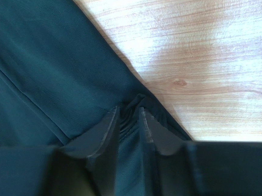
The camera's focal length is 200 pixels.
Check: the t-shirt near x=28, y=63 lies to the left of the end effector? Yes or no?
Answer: Yes
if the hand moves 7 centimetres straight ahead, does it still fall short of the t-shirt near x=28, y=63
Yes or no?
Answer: No
